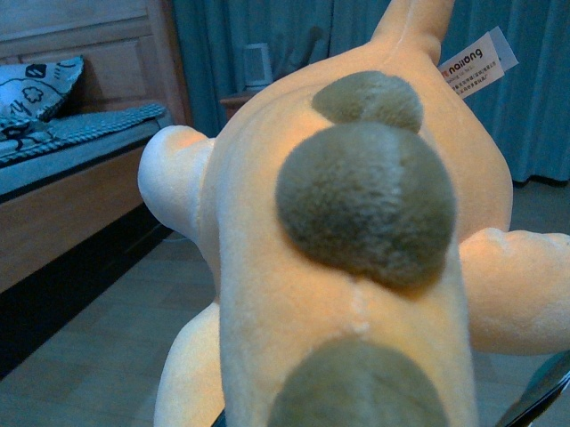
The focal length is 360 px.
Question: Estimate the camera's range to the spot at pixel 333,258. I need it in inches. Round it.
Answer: Its depth is about 3 in.

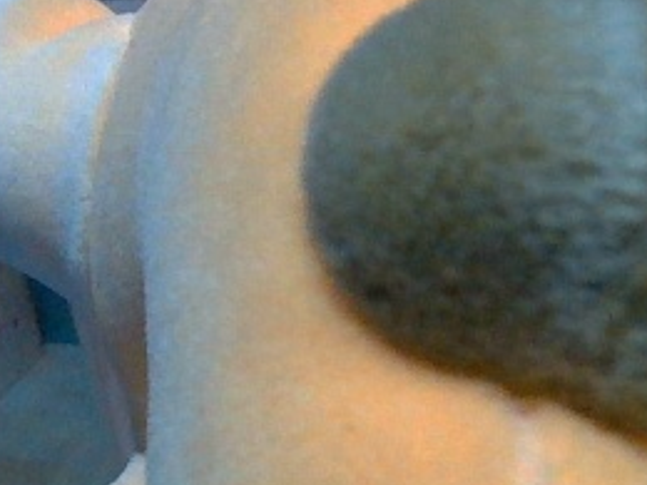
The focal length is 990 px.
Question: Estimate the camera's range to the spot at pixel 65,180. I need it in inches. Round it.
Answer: Its depth is about 5 in.

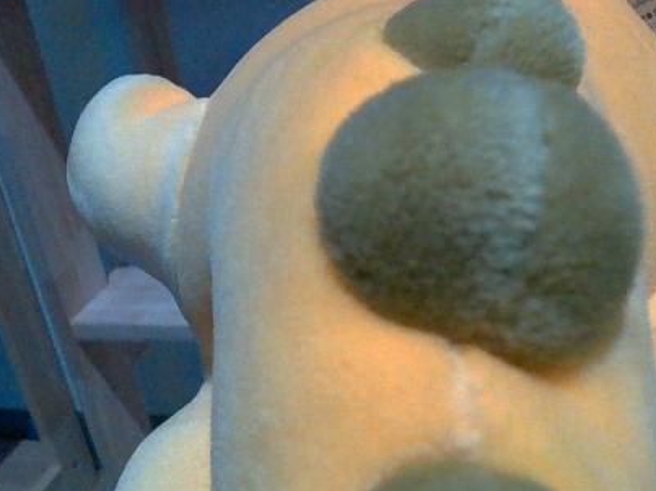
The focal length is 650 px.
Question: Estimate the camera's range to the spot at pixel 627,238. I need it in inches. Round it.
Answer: Its depth is about 3 in.

